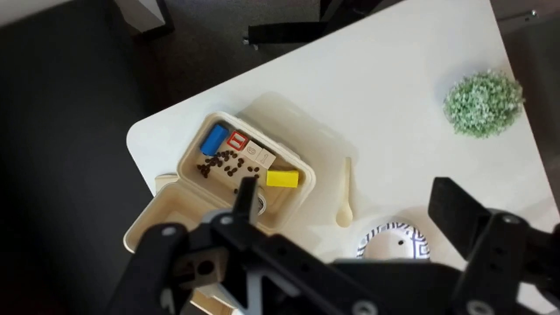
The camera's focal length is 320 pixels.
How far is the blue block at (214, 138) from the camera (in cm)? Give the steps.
Real span ≈ 6.6 cm
Edge pixels: (204, 155), (223, 126)
Span in the image = √((223 − 204)² + (155 − 126)²) = 35 px
Distance from the camera = focal length × real span / span in the image = 320 × 6.6 / 35 = 60.3 cm
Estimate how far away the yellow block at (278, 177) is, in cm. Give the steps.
Real span ≈ 6.2 cm
Edge pixels: (266, 177), (298, 179)
Span in the image = √((298 − 266)² + (179 − 177)²) = 32 px
Distance from the camera = focal length × real span / span in the image = 320 × 6.2 / 32 = 62.0 cm
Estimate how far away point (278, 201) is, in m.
0.660
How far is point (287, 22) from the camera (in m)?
1.238
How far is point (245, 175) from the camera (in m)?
0.650
